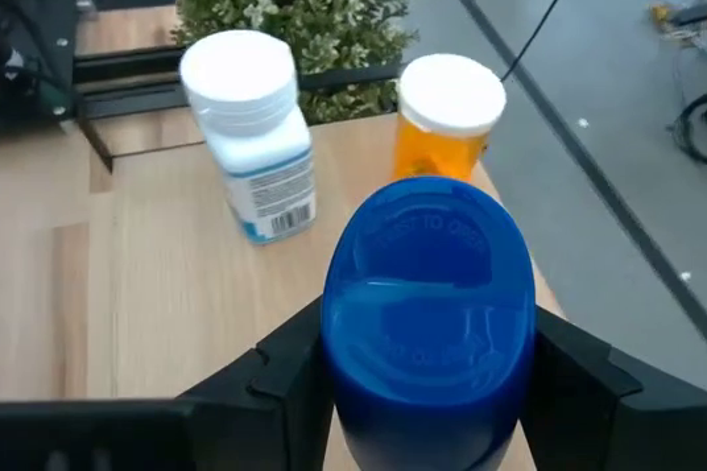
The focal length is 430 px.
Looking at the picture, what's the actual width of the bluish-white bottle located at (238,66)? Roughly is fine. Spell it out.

Four centimetres.

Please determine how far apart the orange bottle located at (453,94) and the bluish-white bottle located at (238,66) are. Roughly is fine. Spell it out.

Nine centimetres.

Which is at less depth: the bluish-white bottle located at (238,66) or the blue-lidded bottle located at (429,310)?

The blue-lidded bottle.

